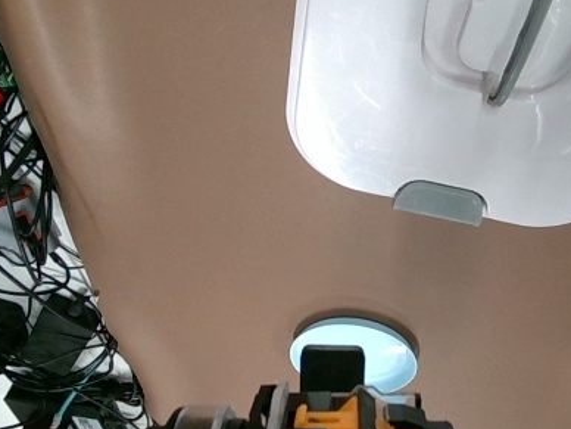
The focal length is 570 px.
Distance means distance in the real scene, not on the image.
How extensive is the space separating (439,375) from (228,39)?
1.836 feet

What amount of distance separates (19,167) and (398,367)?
0.549 m

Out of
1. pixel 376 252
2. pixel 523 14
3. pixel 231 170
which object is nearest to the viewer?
pixel 523 14

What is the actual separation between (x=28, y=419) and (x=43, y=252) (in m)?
0.508

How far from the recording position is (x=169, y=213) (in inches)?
27.12

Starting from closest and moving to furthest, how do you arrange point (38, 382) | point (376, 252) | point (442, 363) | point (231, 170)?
point (231, 170) → point (376, 252) → point (442, 363) → point (38, 382)

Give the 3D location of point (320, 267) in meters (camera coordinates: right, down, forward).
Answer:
(0.044, 0.066, 0.703)

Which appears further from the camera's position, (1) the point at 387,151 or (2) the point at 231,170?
(2) the point at 231,170

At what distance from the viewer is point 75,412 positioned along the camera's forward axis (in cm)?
105.4

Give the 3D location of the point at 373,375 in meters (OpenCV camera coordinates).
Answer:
(0.128, 0.235, 0.817)

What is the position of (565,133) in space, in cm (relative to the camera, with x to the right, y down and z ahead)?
(17.4, -5.0, 34.1)

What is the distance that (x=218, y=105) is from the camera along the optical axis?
570 mm

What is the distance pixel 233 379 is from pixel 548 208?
0.672 m

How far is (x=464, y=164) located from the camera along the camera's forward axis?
0.371 metres

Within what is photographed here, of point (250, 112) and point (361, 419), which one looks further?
point (250, 112)

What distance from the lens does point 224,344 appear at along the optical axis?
862 millimetres

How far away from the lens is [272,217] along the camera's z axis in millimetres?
658

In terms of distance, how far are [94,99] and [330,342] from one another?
1.413ft

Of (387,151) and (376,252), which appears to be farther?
(376,252)

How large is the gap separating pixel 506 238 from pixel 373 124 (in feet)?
1.025

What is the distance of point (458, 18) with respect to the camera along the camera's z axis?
0.312 m

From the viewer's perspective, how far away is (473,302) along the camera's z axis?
2.254ft

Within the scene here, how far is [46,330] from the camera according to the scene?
2.996 ft
